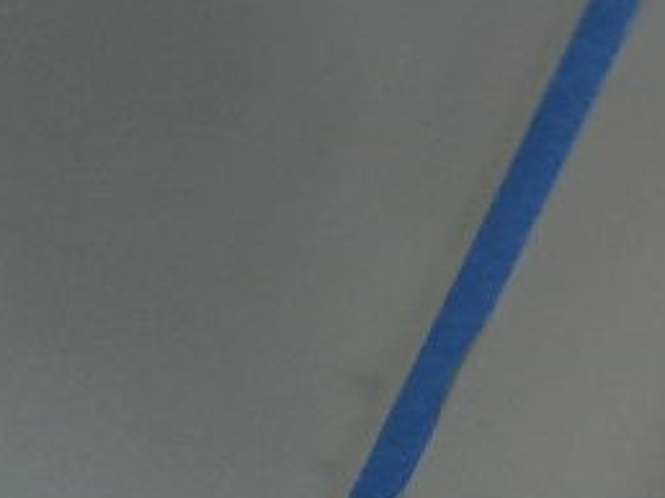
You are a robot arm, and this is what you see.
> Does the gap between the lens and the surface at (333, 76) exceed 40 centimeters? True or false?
false
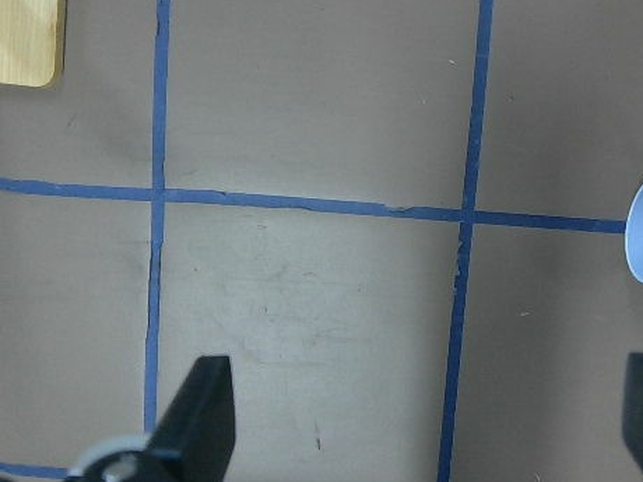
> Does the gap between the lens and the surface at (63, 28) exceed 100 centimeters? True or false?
false
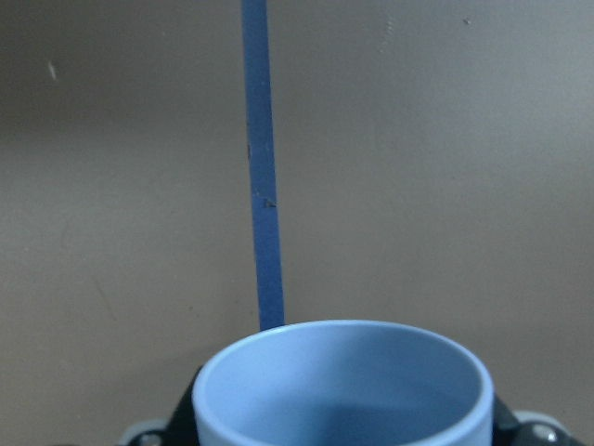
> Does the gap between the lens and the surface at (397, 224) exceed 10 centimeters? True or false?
true
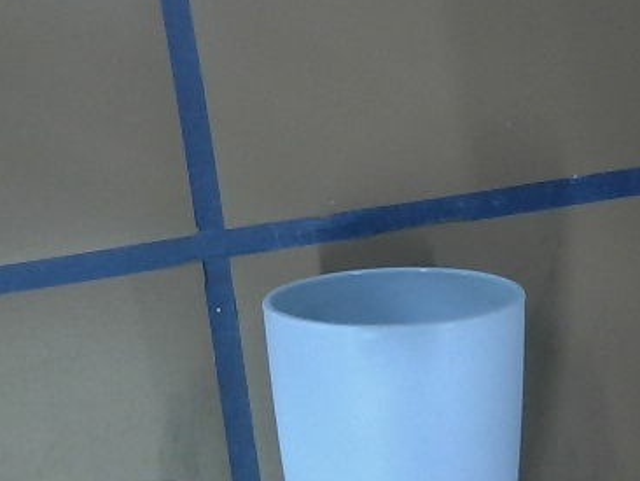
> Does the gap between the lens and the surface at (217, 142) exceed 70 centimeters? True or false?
false
